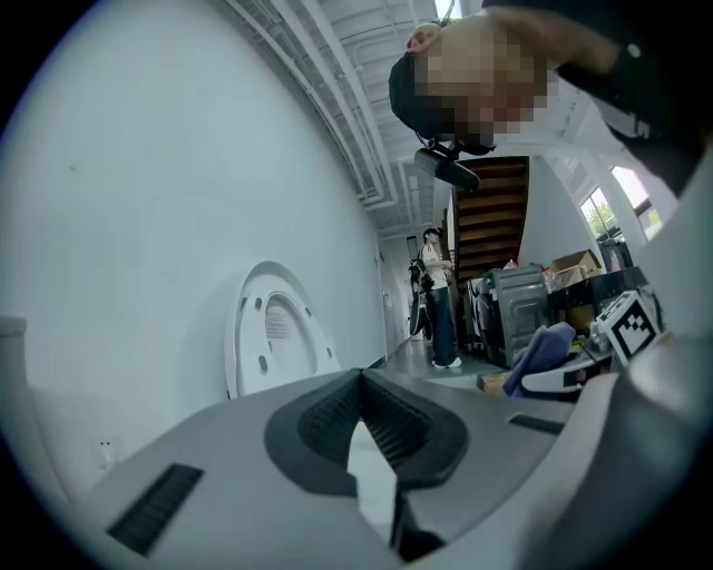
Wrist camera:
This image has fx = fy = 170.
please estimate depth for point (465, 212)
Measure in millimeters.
2228
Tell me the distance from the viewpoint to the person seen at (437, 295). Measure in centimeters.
165.7
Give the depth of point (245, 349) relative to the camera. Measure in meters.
0.333
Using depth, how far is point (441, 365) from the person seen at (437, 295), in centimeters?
72.9
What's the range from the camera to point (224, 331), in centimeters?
44.7
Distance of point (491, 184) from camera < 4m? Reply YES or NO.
YES
